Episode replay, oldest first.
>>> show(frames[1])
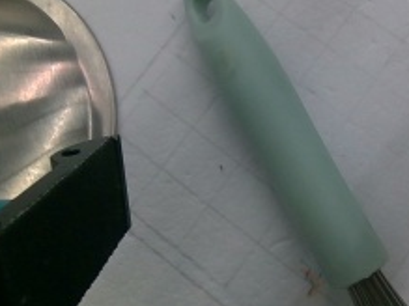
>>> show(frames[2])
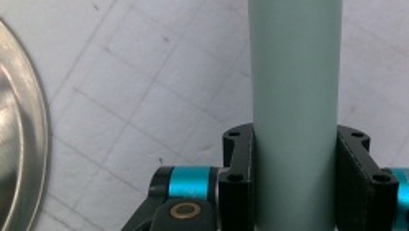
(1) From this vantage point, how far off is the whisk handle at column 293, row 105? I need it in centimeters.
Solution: 8.4 cm
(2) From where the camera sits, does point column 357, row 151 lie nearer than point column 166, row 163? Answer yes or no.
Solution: Yes
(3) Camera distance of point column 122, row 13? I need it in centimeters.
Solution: 14.4 cm
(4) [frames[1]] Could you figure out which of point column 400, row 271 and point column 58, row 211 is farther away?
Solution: Point column 400, row 271
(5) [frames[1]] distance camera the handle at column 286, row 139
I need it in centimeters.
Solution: 12.9 cm
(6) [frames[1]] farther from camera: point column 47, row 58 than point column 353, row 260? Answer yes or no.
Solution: Yes
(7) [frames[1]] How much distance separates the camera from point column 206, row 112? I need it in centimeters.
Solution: 15.8 cm
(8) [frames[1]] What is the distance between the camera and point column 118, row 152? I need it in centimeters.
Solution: 9.7 cm
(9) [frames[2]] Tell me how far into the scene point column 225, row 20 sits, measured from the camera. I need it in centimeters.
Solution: 13.7 cm
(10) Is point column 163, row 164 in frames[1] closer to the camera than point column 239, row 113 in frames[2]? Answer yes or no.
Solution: No
